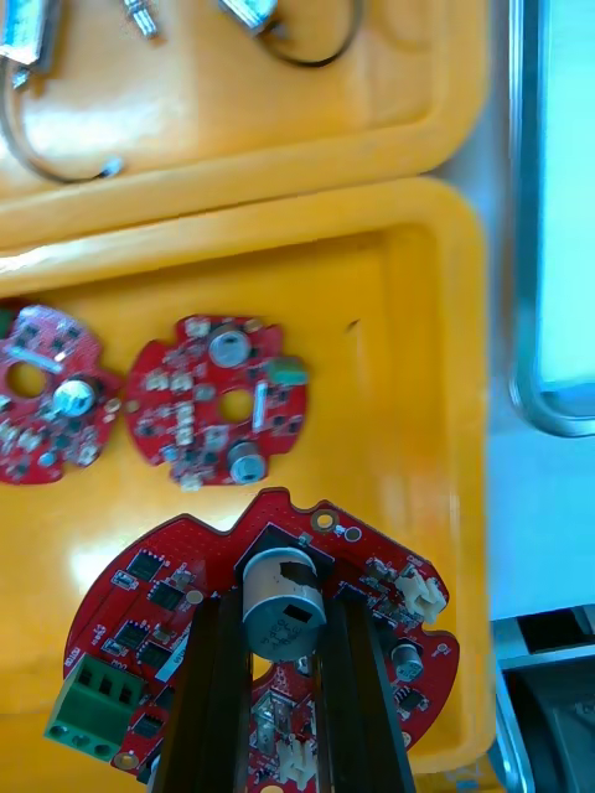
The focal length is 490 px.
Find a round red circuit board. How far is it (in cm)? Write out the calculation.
Pixel: (31, 439)
Endpoints: (60, 312), (60, 477)
Apparent size = 477 - 312 = 165 px
Actual size ≈ 8.2 cm
Depth = focal length × actual size / apparent size = 490 × 8.2 / 165 = 24.4 cm
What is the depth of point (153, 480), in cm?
26.3
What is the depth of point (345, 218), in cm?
16.2
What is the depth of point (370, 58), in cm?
20.1
